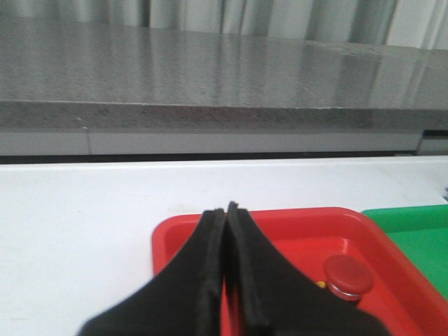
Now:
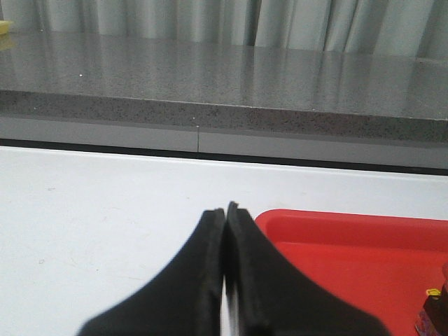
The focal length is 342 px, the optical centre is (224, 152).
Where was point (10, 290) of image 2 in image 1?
out of view
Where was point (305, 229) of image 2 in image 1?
hidden
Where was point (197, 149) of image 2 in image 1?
[89, 151]
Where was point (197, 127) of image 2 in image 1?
[85, 128]
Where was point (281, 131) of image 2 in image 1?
[178, 128]
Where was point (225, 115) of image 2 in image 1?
[115, 114]
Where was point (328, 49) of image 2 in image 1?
[225, 31]
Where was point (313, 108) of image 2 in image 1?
[208, 103]
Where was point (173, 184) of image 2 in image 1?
[61, 197]
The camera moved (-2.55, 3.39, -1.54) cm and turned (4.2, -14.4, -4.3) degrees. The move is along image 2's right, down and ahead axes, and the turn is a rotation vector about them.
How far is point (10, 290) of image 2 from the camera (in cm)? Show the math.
Match in image 1: out of view, so can't triangulate
Depth ~ 31.5 cm
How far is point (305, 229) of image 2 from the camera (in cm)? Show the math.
Match in image 1: hidden, so can't triangulate
Depth ~ 39.2 cm
